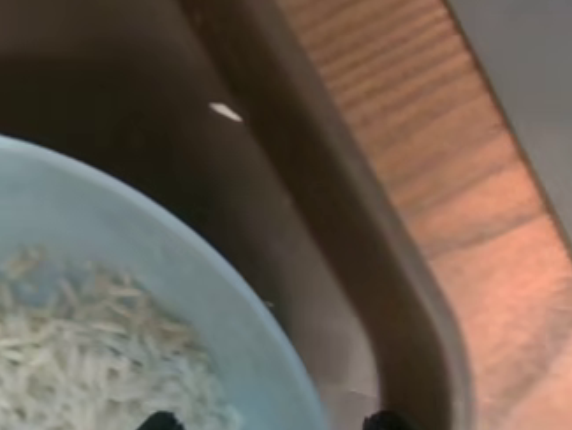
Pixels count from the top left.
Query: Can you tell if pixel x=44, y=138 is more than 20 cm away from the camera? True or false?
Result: false
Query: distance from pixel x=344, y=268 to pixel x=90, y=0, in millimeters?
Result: They're about 80 mm apart.
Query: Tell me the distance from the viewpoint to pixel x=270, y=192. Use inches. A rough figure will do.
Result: Looks like 5 in.
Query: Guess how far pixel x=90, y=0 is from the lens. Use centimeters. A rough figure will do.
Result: Somewhere near 12 cm.
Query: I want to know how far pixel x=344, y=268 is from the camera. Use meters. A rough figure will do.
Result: 0.13 m, roughly.
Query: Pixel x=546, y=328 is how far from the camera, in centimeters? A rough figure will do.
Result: That's 14 cm.
